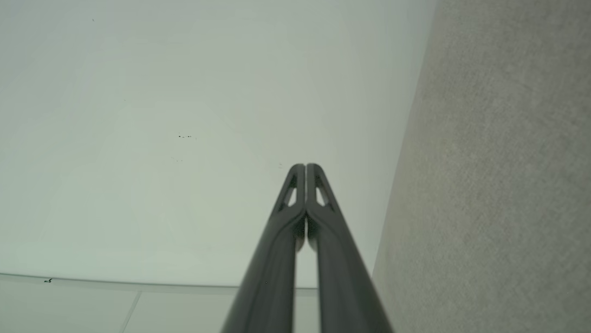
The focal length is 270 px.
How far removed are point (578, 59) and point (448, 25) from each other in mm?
157

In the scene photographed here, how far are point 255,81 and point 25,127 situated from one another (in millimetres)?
629

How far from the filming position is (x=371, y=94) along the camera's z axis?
23.58 inches

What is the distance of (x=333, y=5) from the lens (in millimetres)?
497

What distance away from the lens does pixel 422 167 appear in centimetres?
31.3

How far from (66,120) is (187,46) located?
42.1 centimetres

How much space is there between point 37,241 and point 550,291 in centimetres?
134.2

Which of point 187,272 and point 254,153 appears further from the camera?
point 187,272

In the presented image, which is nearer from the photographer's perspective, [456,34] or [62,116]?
[456,34]

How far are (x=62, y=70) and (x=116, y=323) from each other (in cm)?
79.4

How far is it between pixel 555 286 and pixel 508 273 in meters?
0.036

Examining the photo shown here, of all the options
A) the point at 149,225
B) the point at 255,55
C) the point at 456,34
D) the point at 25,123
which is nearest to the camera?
the point at 456,34

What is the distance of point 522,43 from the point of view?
0.160 metres

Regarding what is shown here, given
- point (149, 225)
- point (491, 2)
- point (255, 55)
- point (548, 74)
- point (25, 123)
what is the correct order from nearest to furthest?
1. point (548, 74)
2. point (491, 2)
3. point (255, 55)
4. point (25, 123)
5. point (149, 225)

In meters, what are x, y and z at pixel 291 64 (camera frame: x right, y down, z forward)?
(-0.008, -0.223, 0.569)

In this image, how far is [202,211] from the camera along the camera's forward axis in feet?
2.833

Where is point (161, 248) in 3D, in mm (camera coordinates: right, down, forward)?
(-493, 300, 985)

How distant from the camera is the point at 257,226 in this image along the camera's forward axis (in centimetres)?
89.1

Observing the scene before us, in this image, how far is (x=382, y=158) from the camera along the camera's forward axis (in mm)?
704

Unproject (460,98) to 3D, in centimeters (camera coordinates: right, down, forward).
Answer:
(15.1, -6.2, 23.1)

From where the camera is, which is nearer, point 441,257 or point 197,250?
point 441,257

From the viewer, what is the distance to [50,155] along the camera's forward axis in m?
0.759

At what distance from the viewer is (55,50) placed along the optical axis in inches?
23.02
